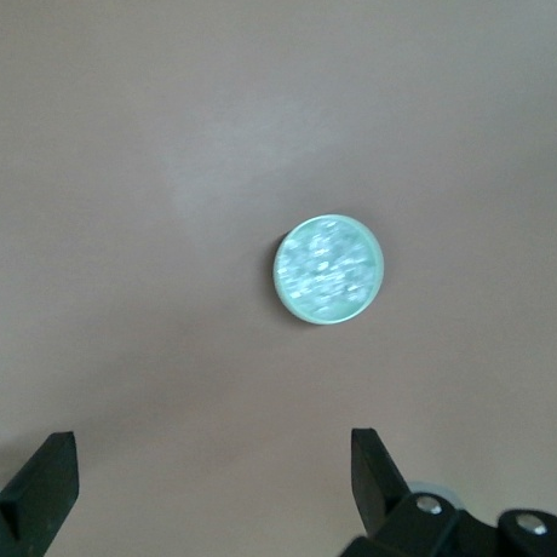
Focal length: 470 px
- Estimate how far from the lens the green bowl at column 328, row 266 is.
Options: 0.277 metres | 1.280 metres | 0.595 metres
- 0.595 metres
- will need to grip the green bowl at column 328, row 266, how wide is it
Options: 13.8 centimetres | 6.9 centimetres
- 13.8 centimetres
